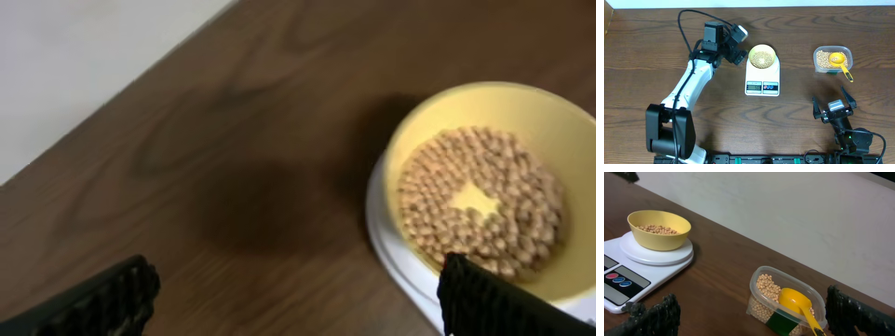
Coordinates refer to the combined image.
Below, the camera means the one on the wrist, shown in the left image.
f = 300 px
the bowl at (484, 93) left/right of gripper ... right
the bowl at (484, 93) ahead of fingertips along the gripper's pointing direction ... 0.112 meters
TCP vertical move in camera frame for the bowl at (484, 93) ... up
